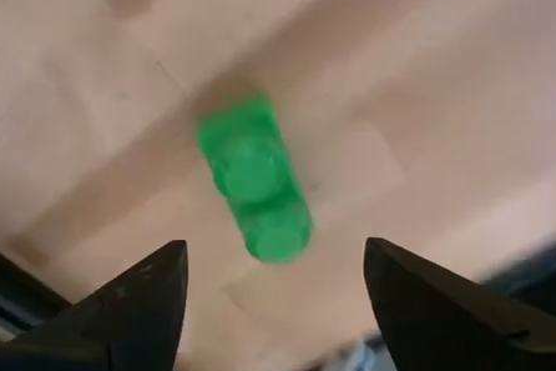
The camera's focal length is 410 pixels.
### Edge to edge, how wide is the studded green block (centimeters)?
3.0

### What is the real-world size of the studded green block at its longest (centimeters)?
7.3

